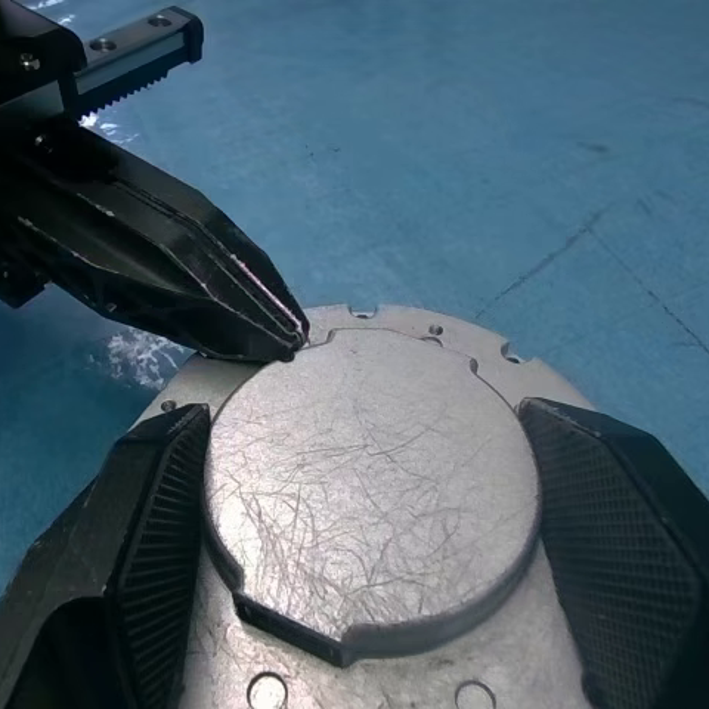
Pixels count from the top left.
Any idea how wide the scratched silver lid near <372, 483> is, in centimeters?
My estimate is 5.3 cm.
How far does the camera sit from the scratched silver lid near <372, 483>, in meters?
Maybe 0.089 m.
